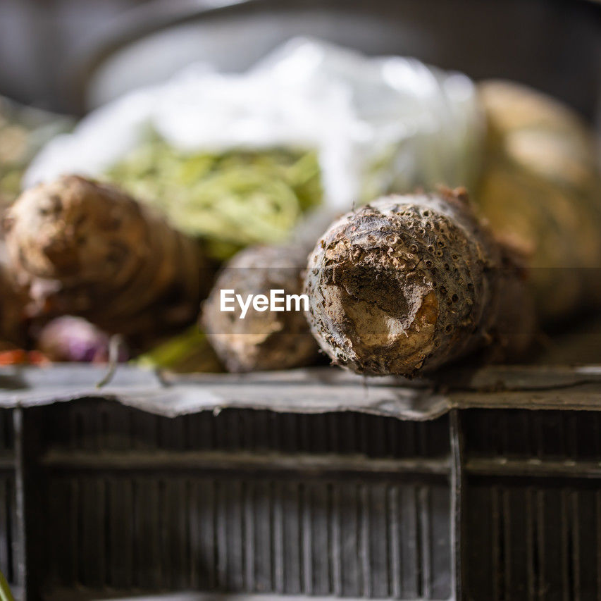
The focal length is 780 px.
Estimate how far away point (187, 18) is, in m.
0.608
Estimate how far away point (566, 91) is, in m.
0.691
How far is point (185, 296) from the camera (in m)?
0.402
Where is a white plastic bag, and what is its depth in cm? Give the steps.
Position in the image: (295, 114)
Opposite edges: (43, 150), (475, 118)
Size in pixels = √((475 - 43)² + (150 - 118)²) = 433 px
Physical size ≈ 27.0 cm
Depth = focal length · physical size / size in pixels = 780 · 27.0 / 433 = 48.6 cm
